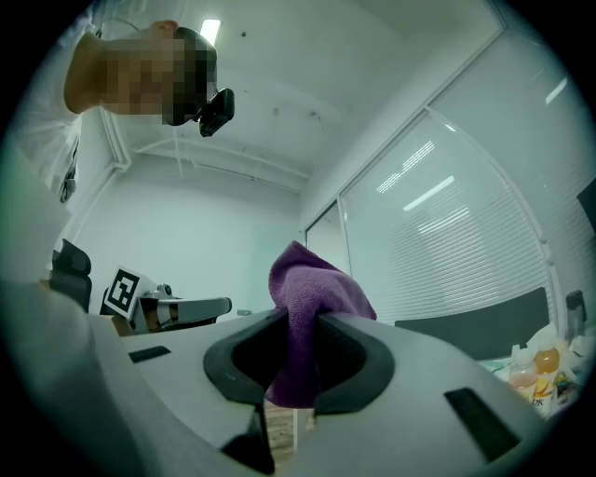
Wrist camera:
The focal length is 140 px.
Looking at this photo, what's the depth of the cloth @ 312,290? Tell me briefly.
The camera sees the cloth @ 312,290 at a depth of 0.103 m.
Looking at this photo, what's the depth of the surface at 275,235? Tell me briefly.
The camera sees the surface at 275,235 at a depth of 2.180 m.
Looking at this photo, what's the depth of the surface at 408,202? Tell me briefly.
The camera sees the surface at 408,202 at a depth of 0.823 m.
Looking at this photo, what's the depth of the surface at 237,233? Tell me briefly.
The camera sees the surface at 237,233 at a depth of 1.991 m.
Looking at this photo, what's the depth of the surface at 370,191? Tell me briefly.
The camera sees the surface at 370,191 at a depth of 1.183 m.
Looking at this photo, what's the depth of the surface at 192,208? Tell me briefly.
The camera sees the surface at 192,208 at a depth of 1.872 m.
